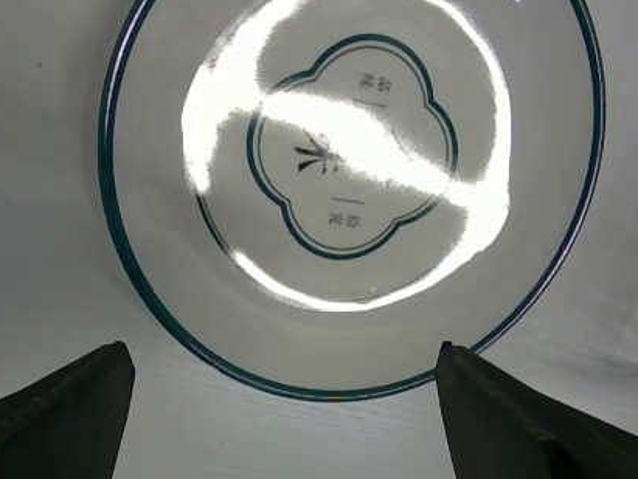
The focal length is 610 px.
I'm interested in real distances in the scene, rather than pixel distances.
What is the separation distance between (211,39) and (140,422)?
140 millimetres

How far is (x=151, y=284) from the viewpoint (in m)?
0.205

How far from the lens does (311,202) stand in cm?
21.9

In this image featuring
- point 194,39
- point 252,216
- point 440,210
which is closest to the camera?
point 194,39

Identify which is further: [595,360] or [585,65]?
[595,360]

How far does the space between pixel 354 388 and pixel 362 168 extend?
3.33 inches

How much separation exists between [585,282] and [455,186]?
0.273ft

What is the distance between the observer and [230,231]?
0.214 meters

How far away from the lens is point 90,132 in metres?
0.193

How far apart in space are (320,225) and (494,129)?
7.5 centimetres

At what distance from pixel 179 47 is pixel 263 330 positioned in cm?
10.4

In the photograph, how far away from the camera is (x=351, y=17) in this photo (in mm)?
205

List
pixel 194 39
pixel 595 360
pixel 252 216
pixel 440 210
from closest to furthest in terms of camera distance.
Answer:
pixel 194 39, pixel 252 216, pixel 440 210, pixel 595 360

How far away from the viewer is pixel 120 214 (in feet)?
0.633

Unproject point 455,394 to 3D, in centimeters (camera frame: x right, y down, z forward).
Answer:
(3.0, 3.4, 13.3)

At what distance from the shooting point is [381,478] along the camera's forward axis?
0.874ft

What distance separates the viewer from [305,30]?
7.95 inches

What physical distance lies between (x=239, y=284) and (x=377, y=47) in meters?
0.095

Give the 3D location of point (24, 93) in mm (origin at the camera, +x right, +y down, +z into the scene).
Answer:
(-89, -44, 185)

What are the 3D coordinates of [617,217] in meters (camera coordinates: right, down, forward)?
(0.127, -0.009, 0.262)

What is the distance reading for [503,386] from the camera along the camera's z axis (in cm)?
11.0

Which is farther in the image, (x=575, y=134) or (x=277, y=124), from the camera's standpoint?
(x=575, y=134)

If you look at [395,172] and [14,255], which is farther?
[395,172]
